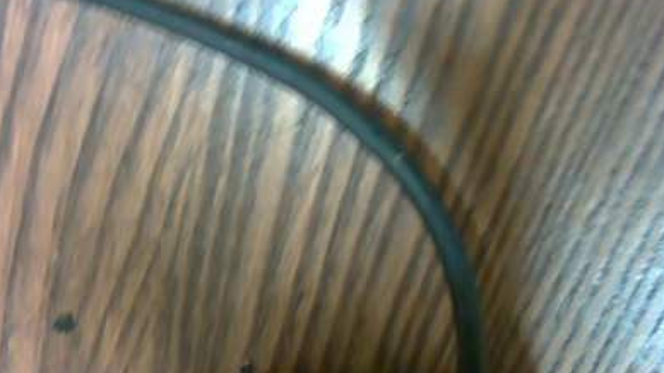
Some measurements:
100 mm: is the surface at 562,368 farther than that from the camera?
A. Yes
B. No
B.

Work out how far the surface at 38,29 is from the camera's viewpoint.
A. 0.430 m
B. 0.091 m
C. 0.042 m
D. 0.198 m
B.

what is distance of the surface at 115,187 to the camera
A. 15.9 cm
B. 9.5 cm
B.

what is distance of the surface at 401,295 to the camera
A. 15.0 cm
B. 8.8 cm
B.

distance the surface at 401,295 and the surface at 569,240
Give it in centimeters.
2.8 cm

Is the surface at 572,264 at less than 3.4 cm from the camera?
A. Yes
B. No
B.

